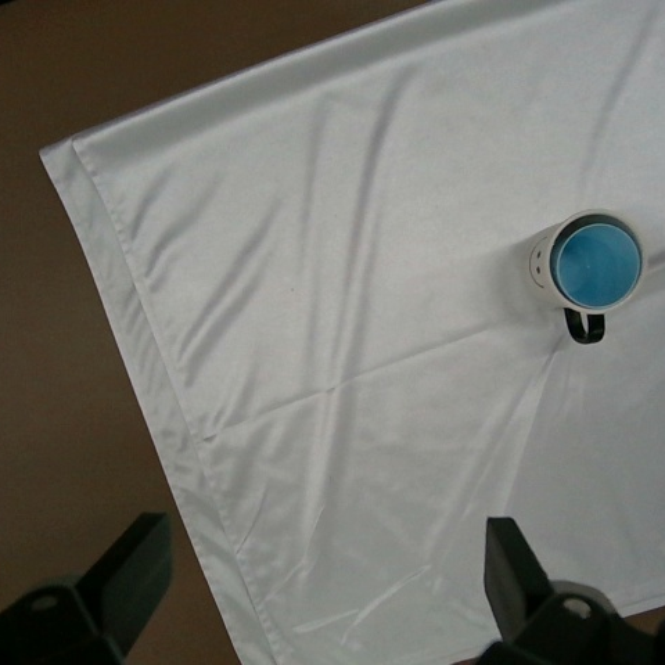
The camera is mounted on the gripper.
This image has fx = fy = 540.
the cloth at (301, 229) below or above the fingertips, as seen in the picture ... above
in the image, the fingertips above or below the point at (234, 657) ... above
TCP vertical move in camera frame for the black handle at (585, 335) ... up
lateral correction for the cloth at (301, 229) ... left
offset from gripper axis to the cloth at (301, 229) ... left by 5.6 cm; up by 14.2 cm
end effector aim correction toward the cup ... right by 21.8 cm; up by 10.6 cm
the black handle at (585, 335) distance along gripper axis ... 38.1 cm
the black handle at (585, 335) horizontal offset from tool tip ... right by 23.4 cm
